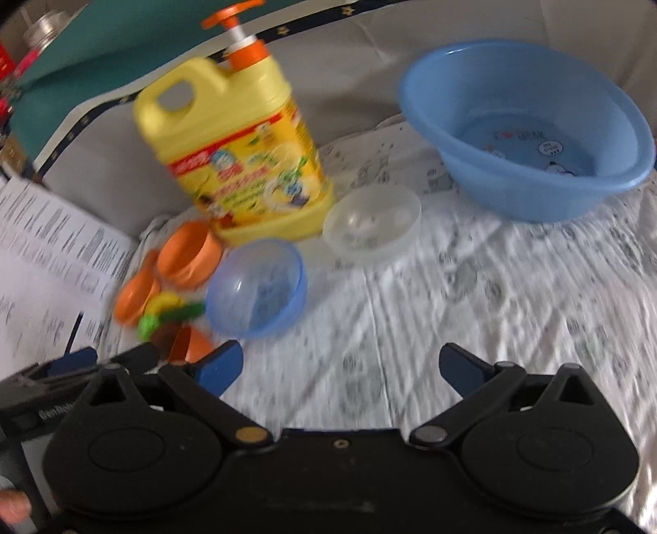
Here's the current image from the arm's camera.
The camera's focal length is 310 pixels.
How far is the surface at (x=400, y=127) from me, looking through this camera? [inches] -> It's about 13.7 inches away.
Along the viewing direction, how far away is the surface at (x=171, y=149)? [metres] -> Approximately 0.243 metres.
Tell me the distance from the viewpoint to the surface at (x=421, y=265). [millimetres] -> Close to 270 millimetres.
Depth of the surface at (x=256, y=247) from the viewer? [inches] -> Around 11.8 inches.
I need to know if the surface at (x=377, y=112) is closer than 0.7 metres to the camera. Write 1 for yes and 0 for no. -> 1
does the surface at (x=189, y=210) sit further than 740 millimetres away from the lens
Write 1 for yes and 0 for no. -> 0
